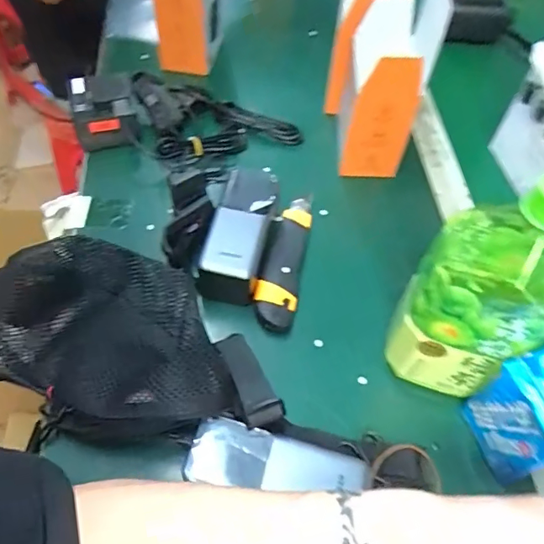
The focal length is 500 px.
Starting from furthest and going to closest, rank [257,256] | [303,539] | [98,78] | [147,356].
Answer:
[98,78]
[257,256]
[147,356]
[303,539]

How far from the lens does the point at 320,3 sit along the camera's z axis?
785 millimetres

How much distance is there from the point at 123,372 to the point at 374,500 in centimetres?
22.1

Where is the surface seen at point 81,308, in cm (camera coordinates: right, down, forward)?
(-16.8, 3.2, 42.9)

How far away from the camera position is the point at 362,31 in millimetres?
513

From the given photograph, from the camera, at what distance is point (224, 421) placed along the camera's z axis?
36.9 centimetres

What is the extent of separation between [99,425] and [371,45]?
0.451 meters

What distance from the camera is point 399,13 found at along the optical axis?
49.5 centimetres

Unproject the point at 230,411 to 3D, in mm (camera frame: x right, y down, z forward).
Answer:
(-32, 108, 378)

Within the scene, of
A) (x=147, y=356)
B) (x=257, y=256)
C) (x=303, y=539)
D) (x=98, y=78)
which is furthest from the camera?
(x=98, y=78)

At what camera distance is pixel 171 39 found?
2.239ft

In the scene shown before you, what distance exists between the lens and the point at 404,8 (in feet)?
1.612

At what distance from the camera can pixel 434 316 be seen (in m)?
0.355

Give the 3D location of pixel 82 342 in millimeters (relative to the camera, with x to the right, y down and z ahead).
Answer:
(-163, 61, 416)

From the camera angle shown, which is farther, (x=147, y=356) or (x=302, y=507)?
(x=147, y=356)

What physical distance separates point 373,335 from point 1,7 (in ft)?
4.425

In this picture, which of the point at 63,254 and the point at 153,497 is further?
the point at 63,254

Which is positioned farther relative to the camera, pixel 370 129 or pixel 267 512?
pixel 370 129

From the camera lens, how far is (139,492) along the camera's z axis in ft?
1.030

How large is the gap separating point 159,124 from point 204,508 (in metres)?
0.442

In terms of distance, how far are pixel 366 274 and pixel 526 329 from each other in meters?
0.192

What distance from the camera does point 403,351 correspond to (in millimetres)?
407

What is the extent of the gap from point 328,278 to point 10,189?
128.3cm
